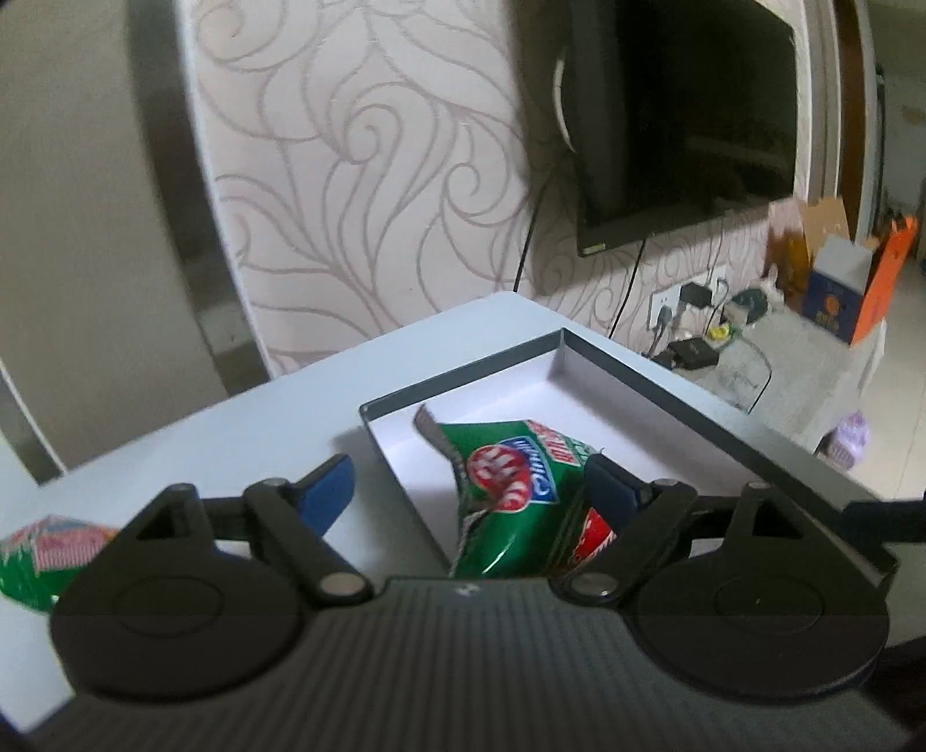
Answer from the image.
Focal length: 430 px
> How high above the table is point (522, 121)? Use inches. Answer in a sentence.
Relative to the table, the height of point (522, 121) is 7.5 in.
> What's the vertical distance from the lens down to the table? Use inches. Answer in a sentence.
The lens's height over the table is 8.3 in.
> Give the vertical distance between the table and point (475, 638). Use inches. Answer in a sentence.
Point (475, 638) is 6.0 in above the table.
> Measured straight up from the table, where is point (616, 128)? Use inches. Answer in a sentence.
Point (616, 128) is 7.0 in above the table.
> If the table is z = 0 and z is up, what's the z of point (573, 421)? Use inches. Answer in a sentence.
Point (573, 421) is 0.0 in above the table.
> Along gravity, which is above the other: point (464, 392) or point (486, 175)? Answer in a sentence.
Of point (464, 392) and point (486, 175), point (486, 175) is higher.
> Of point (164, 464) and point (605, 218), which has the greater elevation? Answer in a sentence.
Of point (164, 464) and point (605, 218), point (605, 218) is higher.
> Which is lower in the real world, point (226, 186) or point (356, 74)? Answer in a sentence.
Of point (226, 186) and point (356, 74), point (226, 186) is lower.
